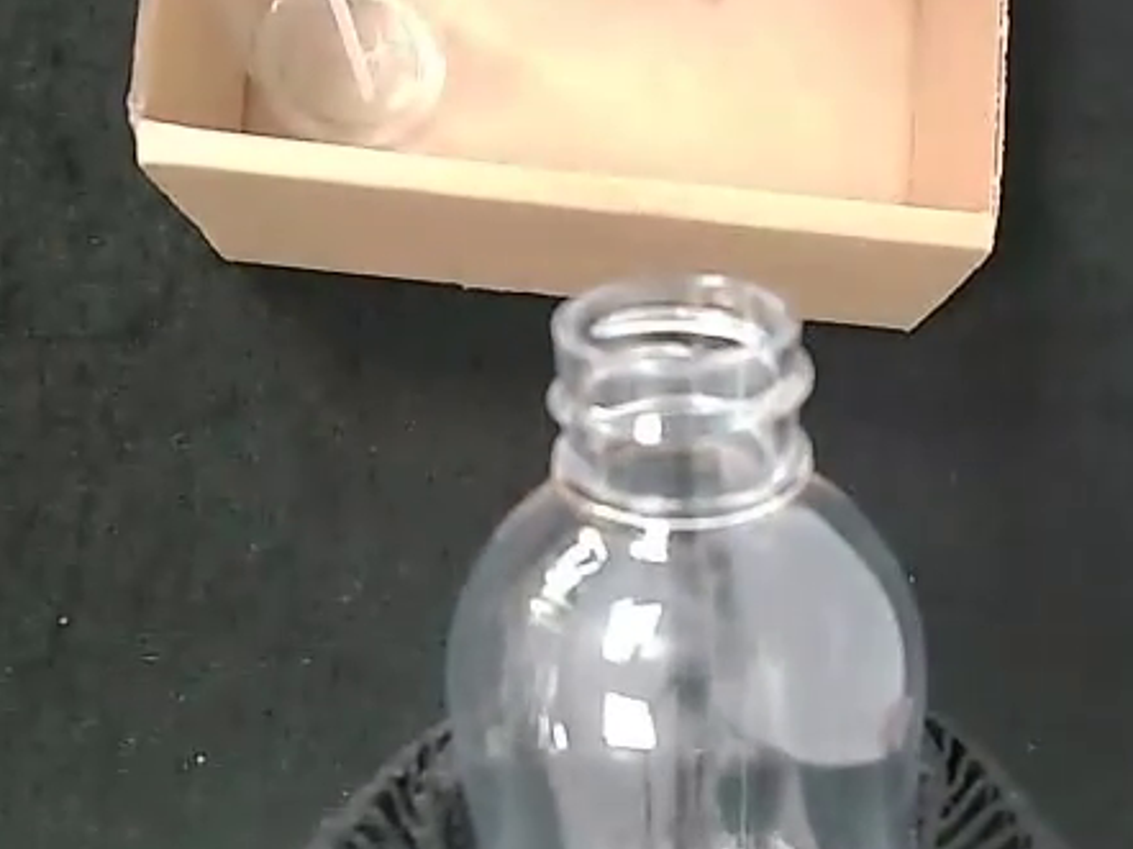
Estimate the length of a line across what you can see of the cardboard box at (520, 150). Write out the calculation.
Actual size: about 15.1 cm
Opposite edges: (137, 150), (1003, 150)
Apparent size = 1003 - 137 = 866 px
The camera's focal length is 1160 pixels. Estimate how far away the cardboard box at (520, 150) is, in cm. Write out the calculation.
Distance = focal length * actual size / apparent size = 1160 * 15.1 / 866 = 20.2 cm
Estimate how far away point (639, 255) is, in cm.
22.3
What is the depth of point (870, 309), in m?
0.250
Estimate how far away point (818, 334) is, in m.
0.262
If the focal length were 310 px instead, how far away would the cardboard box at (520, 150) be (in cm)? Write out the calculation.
Distance = focal length * actual size / apparent size = 310 * 15.1 / 866 = 5.4 cm
